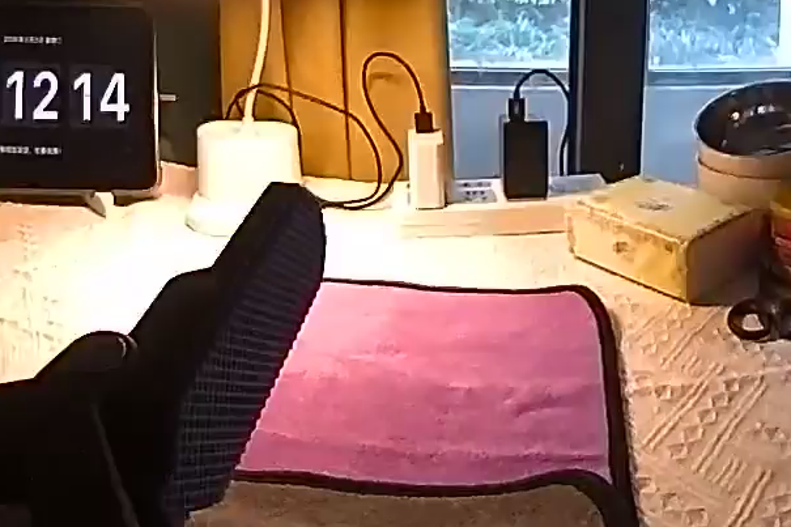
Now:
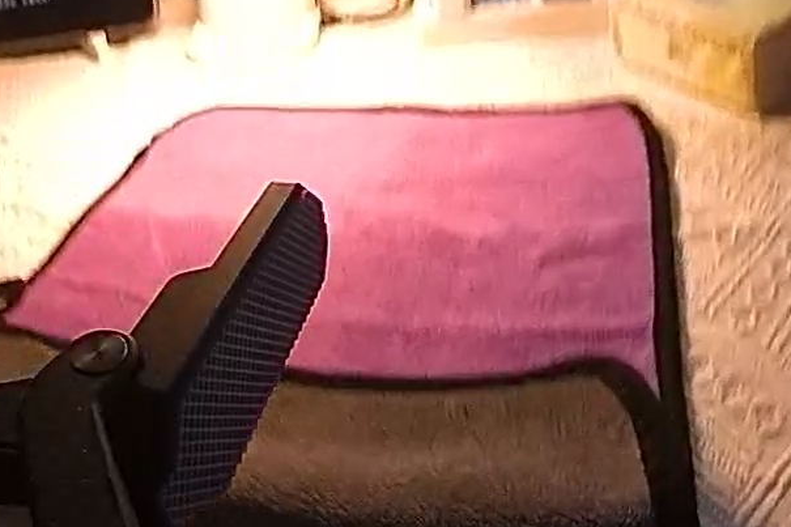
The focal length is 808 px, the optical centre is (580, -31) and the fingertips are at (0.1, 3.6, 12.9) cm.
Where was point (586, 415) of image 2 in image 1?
[563, 510]
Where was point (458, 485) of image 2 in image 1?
out of view
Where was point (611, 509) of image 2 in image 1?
out of view
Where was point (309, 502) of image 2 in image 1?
out of view
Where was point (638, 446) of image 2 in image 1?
out of view
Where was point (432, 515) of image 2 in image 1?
out of view
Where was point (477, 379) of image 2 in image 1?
[473, 488]
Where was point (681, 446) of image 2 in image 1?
out of view
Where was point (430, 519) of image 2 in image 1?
out of view
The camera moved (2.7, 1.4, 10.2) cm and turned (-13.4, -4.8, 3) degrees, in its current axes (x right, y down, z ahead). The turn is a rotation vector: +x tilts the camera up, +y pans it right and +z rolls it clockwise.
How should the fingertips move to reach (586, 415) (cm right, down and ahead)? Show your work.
Match in image 1: (563, 510)
Lens distortion: too large to triangulate
Estimated depth ~ 23.1 cm
Right of the camera ~ 0.2 cm
Down from the camera ~ 14.3 cm
Offset = (right, down, depth) - fingertips = (0.2, 14.3, 23.1) - (0.1, 3.6, 12.9) = (0.1, 10.7, 10.2) cm
Is that point where the fingertips would close? no
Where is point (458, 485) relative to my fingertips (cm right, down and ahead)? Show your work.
Match in image 1: out of view, so can't triangulate
Estimated depth ~ 20.1 cm
Right of the camera ~ -3.6 cm
Down from the camera ~ 15.3 cm
Offset = (right, down, depth) - fingertips = (-3.6, 15.3, 20.1) - (0.1, 3.6, 12.9) = (-3.7, 11.7, 7.2) cm
Is that point where the fingertips would close? no
